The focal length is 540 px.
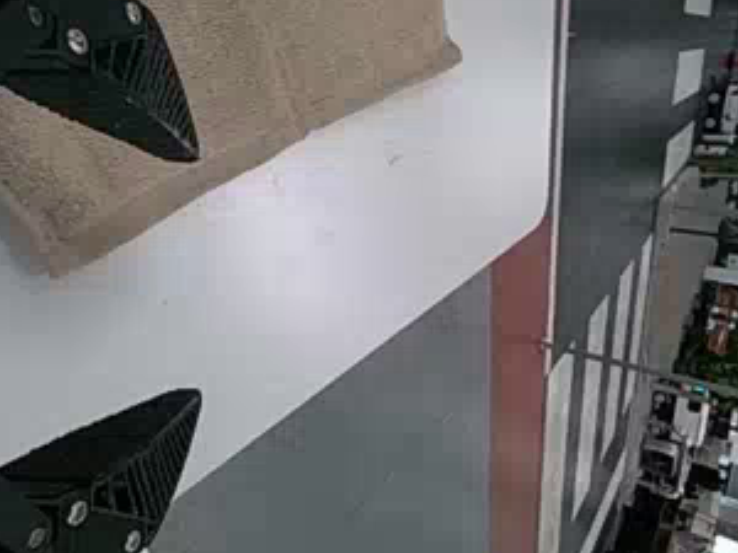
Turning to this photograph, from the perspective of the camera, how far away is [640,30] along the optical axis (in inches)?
159.87

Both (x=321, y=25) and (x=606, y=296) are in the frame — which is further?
(x=606, y=296)

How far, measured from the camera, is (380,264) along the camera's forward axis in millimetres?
421

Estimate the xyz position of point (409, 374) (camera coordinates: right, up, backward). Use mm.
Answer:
(168, -399, -2167)

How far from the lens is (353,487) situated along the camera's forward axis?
6.591 feet

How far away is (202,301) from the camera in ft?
0.996

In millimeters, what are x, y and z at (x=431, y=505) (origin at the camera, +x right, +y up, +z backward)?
(305, -1101, -2556)

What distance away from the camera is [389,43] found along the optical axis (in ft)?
1.196

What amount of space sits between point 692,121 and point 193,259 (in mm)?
8314

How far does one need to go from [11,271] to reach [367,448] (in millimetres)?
1924

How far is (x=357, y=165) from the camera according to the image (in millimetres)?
382

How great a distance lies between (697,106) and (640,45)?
3.726 meters

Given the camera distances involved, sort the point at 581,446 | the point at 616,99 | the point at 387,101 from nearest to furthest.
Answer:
the point at 387,101 < the point at 616,99 < the point at 581,446

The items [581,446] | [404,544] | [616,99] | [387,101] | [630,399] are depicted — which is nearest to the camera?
[387,101]

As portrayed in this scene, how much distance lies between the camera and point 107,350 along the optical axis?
0.265 metres

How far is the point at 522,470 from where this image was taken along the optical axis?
354.0 cm

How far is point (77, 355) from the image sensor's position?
0.255 meters

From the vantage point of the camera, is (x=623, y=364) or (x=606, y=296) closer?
(x=623, y=364)

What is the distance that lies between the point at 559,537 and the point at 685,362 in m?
6.488

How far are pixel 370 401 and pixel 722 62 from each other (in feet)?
31.671

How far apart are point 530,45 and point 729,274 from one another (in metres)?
12.790

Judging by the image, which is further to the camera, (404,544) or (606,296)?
(606,296)

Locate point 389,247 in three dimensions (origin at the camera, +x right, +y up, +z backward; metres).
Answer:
(0.017, 0.024, -0.427)
